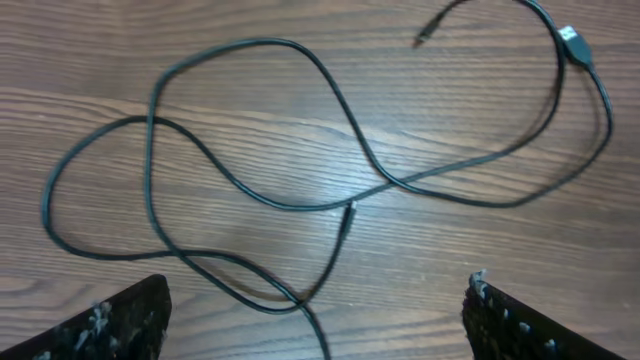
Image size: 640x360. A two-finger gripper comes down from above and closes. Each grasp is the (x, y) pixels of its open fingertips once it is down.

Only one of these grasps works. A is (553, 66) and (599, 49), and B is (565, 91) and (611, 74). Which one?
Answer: A

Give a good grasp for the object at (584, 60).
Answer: [[556, 58], [590, 43]]

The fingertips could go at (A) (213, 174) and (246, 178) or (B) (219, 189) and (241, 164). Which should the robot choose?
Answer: B

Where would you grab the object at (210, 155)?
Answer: [[206, 175], [228, 151]]

